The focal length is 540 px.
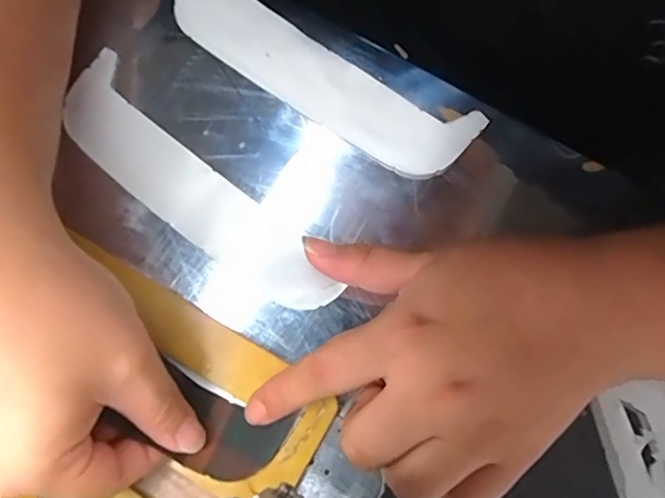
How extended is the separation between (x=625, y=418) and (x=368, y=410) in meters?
0.143

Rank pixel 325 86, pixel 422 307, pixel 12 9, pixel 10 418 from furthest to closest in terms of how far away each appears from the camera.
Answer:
pixel 325 86
pixel 12 9
pixel 422 307
pixel 10 418

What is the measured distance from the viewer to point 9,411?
189 mm

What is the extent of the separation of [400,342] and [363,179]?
0.117 m

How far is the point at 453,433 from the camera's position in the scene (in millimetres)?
215

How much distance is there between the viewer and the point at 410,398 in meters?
0.216

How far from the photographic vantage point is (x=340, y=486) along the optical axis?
271 millimetres

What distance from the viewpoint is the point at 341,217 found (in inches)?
11.74

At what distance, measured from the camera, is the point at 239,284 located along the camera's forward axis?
0.292 m

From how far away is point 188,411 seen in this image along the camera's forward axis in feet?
0.823

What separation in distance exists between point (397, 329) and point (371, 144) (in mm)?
125

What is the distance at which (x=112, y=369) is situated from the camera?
8.32 inches

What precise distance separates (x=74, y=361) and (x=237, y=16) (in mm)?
219

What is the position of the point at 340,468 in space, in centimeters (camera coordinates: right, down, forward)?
(0.4, 11.1, 27.3)

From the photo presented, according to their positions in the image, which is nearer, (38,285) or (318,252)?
(38,285)

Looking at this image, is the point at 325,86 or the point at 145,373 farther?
the point at 325,86

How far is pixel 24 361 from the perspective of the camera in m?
0.190

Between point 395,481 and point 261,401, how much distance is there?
71 millimetres

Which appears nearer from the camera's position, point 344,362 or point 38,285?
point 38,285

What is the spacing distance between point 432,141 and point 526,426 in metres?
0.158

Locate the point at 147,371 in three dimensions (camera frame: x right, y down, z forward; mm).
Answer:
(-77, 51, 224)

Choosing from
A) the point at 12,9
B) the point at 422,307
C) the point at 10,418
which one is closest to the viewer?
the point at 10,418

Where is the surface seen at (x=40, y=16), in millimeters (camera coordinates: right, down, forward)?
(-144, -115, 265)
